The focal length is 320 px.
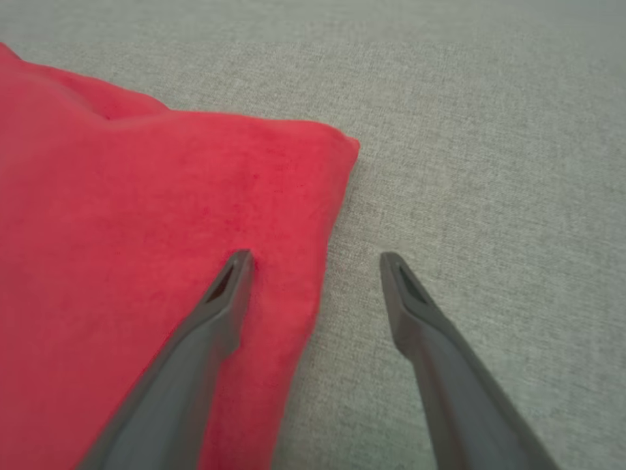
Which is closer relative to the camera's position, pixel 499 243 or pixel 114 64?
pixel 499 243

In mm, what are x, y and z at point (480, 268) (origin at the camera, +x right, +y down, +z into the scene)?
(67, 13, 130)

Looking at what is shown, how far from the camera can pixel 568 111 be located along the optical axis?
0.175 meters

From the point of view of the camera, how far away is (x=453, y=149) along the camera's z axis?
0.518 ft

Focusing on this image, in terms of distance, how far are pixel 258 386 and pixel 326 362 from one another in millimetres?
29

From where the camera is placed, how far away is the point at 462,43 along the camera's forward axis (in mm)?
205

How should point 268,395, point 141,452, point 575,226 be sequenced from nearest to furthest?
1. point 141,452
2. point 268,395
3. point 575,226

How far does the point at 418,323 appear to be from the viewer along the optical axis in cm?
7.9

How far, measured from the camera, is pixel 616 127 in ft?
0.561

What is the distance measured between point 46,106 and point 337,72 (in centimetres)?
14.0

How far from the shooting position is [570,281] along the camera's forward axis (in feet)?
0.423

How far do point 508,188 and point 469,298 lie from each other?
59 mm

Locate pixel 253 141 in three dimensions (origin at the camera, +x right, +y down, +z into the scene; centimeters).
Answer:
(-2.1, -3.4, 11.7)

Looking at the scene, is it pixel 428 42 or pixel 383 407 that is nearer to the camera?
pixel 383 407

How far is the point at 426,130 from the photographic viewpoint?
164 mm

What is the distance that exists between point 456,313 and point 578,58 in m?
0.202

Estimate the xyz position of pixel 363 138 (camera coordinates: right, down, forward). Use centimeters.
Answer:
(2.5, -4.8, 16.0)

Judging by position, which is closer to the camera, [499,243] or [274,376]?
[274,376]

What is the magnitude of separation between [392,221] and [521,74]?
0.135 m

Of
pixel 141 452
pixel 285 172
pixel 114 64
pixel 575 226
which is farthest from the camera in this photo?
pixel 114 64

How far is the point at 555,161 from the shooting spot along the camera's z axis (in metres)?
0.157

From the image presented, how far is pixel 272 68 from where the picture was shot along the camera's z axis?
18.6 cm

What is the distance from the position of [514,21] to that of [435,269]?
0.216 meters
